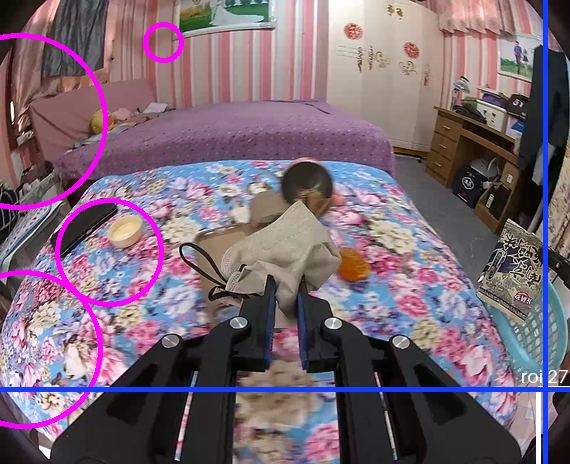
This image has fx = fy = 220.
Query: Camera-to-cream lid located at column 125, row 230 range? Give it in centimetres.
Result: 27.7 centimeters
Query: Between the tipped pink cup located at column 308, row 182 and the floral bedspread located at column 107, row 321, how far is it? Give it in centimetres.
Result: 32.4 centimeters
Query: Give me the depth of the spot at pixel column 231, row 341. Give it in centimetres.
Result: 6.5 centimeters
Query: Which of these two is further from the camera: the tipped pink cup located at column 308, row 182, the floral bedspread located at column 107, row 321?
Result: the tipped pink cup
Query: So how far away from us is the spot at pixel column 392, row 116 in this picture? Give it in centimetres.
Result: 213.8 centimeters
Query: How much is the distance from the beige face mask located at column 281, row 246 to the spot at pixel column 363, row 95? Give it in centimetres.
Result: 252.6 centimeters
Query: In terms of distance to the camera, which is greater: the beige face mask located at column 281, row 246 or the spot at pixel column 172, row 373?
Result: the beige face mask located at column 281, row 246
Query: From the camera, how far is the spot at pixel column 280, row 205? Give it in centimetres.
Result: 28.1 centimeters
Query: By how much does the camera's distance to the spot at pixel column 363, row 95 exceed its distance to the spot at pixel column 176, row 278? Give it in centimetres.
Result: 177.5 centimeters
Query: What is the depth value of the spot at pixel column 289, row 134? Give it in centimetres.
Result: 93.2 centimeters
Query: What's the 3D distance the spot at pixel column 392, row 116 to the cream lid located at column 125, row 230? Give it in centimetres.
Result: 273.2 centimeters
